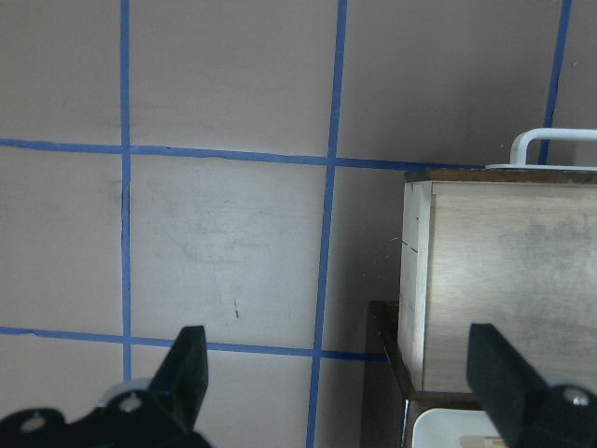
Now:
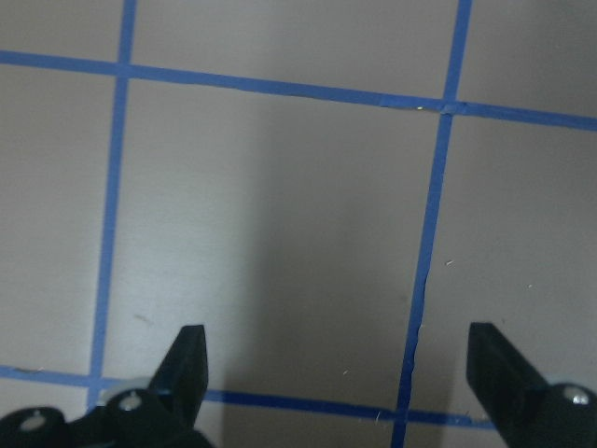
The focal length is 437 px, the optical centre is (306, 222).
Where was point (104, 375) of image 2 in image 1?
[335, 157]
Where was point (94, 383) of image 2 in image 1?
[329, 162]
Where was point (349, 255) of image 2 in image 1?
[505, 61]
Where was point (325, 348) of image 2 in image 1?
[487, 129]
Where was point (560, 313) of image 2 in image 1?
out of view
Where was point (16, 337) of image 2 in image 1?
[275, 133]
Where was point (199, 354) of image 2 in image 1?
on the gripper
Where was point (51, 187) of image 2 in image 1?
[298, 23]
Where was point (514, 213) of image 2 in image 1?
out of view
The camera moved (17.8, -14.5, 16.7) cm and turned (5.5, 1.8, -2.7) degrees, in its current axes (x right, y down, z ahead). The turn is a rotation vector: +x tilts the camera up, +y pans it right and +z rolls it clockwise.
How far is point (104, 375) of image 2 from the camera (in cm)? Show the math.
Match in image 1: (335, 157)
Lens distortion: small
Corrected for the turn = (335, 157) rotated by (-5.5, -1.8, 2.7) degrees = (323, 201)
Shift in x = 323 - 104 = 219 px
Pixels from centre = 323 - 306 = 17 px
Depth = (focal length × move right - pixels from centre × move ahead) / shift = (437 × 17.8 - 17 × 16.7) / 219 = (7778.6 - 283.9) / 219 = 7494.7 / 219 = 34.2 cm
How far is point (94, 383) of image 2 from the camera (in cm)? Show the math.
Match in image 1: (329, 162)
Lens distortion: small
Corrected for the turn = (329, 162) rotated by (-5.5, -1.8, 2.7) degrees = (317, 205)
Shift in x = 317 - 94 = 223 px
Pixels from centre = 317 - 306 = 11 px
Depth = (focal length × move right - pixels from centre × move ahead) / shift = (437 × 17.8 - 11 × 16.7) / 223 = (7778.6 - 183.7) / 223 = 7594.9 / 223 = 34.1 cm
